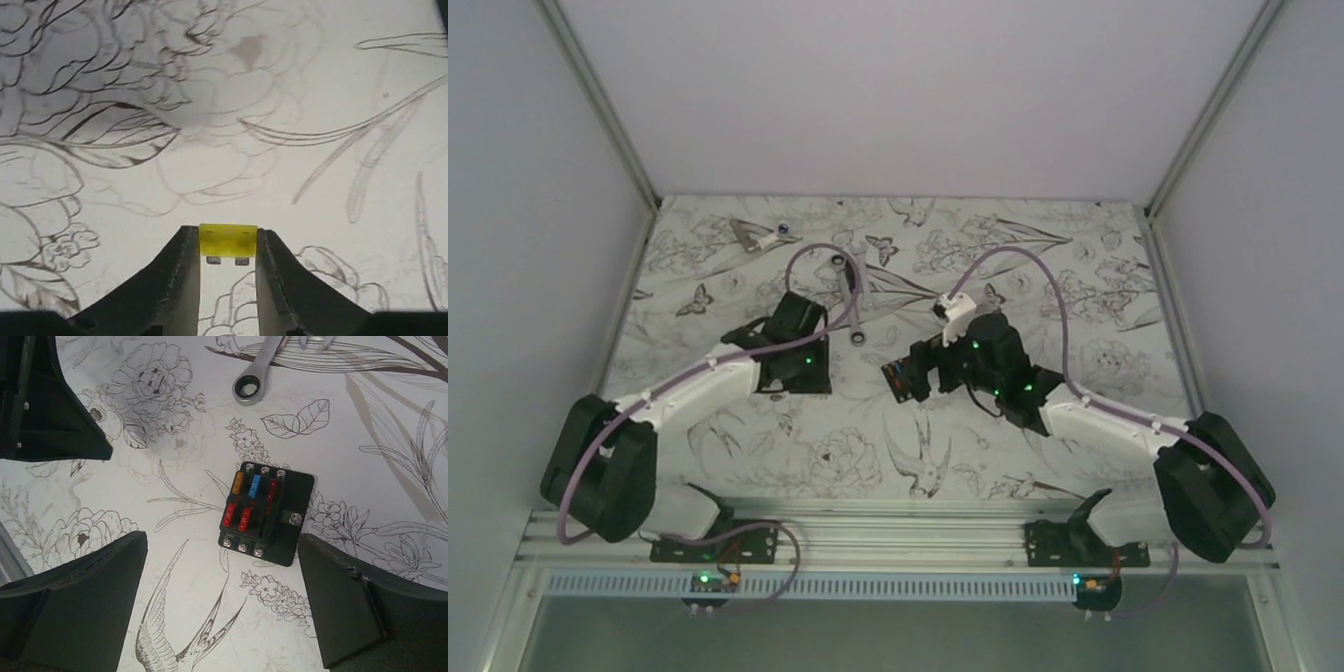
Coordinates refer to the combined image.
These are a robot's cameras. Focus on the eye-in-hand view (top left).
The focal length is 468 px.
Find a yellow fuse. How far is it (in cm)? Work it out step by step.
Location: (228, 237)
Edge pixels: (227, 256), (228, 224)
Apparent span = √((228 - 227)² + (256 - 224)²) = 32 px
Physical span ≈ 1.0 cm
Depth = focal length · physical span / apparent span = 468 · 1.0 / 32 = 14.6 cm
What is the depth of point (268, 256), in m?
0.115
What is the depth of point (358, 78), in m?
0.195
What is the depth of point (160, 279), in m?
0.098
